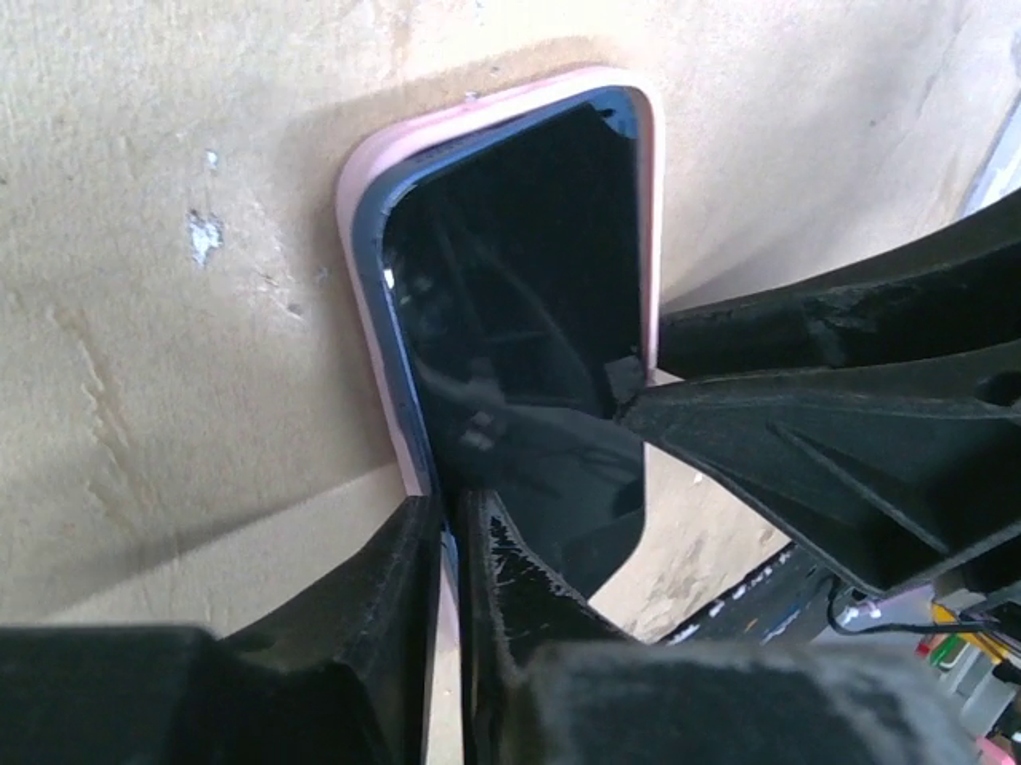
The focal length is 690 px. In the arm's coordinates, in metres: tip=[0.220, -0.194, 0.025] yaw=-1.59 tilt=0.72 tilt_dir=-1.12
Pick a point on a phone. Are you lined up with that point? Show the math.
Phone: pixel (500, 195)
Spot straight below the gripper: (402, 459)
Offset right in the picture ≈ 0.015 m
Offset up in the picture ≈ 0.063 m
Picture right, in the arm's axes = (cos(yaw), sin(yaw)) = (cos(-1.59), sin(-1.59)) = (-0.019, -1.000)
Picture up, in the arm's axes = (-sin(yaw), cos(yaw)) = (1.000, -0.019)
Move = offset right · picture right + offset up · picture up = 0.015 · (-0.019, -1.000) + 0.063 · (1.000, -0.019) = (0.063, -0.016) m
New position = tip + move = (0.220, -0.194) + (0.063, -0.016) = (0.283, -0.210) m
Distance to move = √(0.063² + (-0.016)²) = 0.065 m
Lined up (within 0.02 m)? 0.065 ≥ 0.02, so no
